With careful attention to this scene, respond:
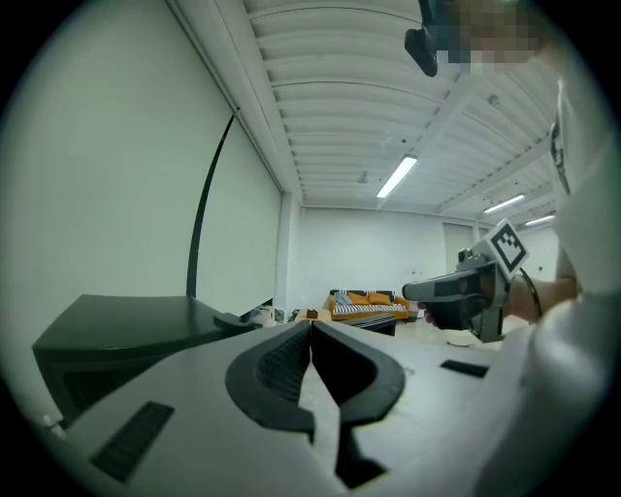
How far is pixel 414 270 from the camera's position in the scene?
347.5cm

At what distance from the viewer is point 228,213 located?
3.997 ft

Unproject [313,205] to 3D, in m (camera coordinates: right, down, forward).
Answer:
(0.096, -1.144, 3.767)

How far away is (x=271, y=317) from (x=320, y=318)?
0.718 meters

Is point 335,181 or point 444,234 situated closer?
point 335,181

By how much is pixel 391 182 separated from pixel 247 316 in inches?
114.40

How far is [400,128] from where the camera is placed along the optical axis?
4.613 ft

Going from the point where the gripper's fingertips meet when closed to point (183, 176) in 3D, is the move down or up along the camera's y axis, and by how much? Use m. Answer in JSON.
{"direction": "up", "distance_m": 0.516}

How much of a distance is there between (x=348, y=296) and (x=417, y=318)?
6.049 feet

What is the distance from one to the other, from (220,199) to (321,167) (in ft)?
6.574

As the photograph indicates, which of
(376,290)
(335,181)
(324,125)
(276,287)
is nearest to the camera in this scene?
(324,125)

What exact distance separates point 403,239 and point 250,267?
382.7 cm

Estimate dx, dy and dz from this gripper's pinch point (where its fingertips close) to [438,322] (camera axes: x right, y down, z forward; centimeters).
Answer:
(18.8, 6.0, 5.8)

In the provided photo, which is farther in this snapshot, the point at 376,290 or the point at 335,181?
the point at 376,290

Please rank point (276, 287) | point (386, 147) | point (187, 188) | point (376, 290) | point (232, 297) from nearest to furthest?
point (187, 188)
point (232, 297)
point (386, 147)
point (276, 287)
point (376, 290)

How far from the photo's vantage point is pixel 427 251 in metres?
3.526

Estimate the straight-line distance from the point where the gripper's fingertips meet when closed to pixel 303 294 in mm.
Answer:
3623

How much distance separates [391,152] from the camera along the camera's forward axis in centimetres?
188.9

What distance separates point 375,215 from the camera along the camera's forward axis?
3770mm

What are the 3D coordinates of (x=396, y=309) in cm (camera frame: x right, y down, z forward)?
(190.1, 134.1, 283.0)

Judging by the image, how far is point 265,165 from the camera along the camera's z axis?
1.923 m

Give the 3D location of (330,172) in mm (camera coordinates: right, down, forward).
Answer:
(386, -1465, 2607)

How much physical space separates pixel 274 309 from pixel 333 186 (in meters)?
2.757

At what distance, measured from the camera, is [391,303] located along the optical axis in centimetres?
308.1

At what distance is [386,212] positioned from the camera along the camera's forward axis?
3771mm

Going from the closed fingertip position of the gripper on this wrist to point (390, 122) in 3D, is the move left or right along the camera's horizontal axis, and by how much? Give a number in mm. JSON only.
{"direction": "right", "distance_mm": 998}

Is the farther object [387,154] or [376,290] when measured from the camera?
[376,290]
